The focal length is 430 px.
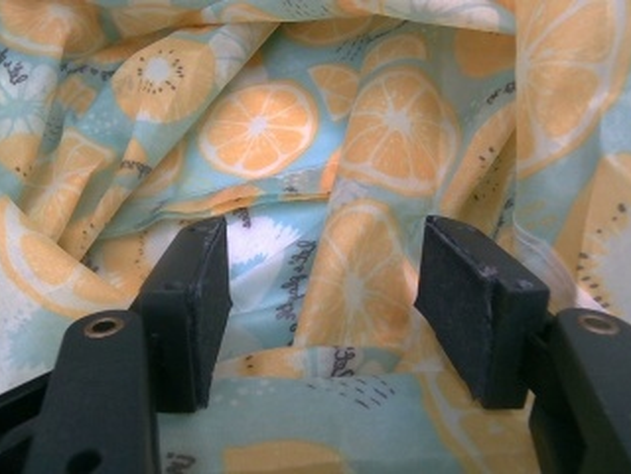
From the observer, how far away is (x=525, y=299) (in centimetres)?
7.0

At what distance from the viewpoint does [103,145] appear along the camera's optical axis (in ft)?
0.498

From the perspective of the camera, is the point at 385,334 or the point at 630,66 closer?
the point at 630,66

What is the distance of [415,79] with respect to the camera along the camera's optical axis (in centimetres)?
14.9

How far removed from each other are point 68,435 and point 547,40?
12.1 cm

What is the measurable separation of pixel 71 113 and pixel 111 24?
1.72 inches

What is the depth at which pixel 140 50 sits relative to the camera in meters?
0.169

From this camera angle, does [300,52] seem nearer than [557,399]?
No

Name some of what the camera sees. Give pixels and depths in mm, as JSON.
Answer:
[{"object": "fruit-print cloth", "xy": [298, 127], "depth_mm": 169}]

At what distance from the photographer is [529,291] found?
7.0 centimetres

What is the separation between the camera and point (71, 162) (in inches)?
5.79

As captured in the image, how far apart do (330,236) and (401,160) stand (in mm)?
35

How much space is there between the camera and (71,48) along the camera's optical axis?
6.48 inches

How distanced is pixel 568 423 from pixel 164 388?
0.203ft

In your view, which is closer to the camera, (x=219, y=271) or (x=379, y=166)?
(x=219, y=271)

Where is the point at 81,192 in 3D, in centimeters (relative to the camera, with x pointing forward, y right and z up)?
(14.5, -8.1, 1.5)

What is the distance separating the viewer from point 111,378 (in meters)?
0.056

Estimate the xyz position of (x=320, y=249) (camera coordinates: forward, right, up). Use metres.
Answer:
(0.126, 0.001, -0.004)
